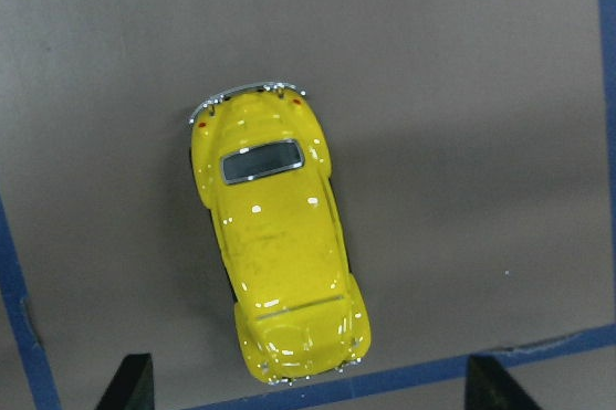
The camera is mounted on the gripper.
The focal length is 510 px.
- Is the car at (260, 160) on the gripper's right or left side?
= left
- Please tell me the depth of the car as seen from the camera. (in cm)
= 16.2
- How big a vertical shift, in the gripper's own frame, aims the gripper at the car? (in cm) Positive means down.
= -6.5
